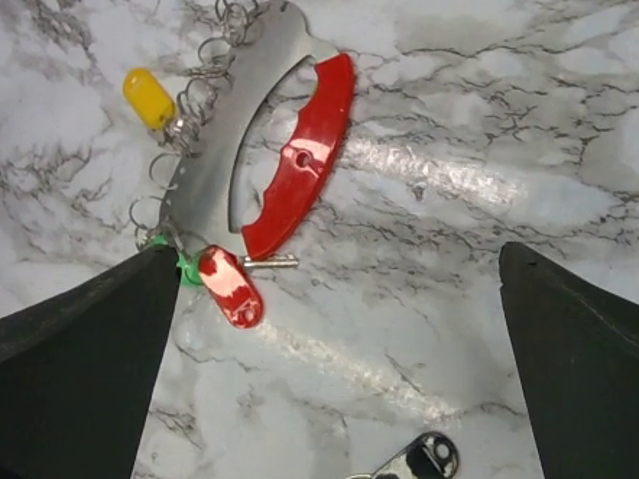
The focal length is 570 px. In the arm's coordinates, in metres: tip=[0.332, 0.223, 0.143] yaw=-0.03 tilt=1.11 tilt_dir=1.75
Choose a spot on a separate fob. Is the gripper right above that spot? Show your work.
Separate fob: pixel (412, 471)
Going straight down, the gripper lands at: (452, 272)
Gap right in the image ≈ -0.022 m
Gap up in the image ≈ -0.089 m
Image right, in the arm's axes = (cos(yaw), sin(yaw)) = (cos(-0.03), sin(-0.03)) = (1.000, -0.030)
Image up, in the arm's axes = (-sin(yaw), cos(yaw)) = (0.030, 1.000)
Move = gap right × image right + gap up × image up = -0.022 × (1.000, -0.030) + (-0.089) × (0.030, 1.000) = (-0.025, -0.088) m
Target = tip + move = (0.332, 0.223) + (-0.025, -0.088) = (0.307, 0.135) m
Distance to move = √((-0.025)² + (-0.088)²) = 0.091 m
Lined up (within 0.02 m)? 0.091 ≥ 0.02, so no
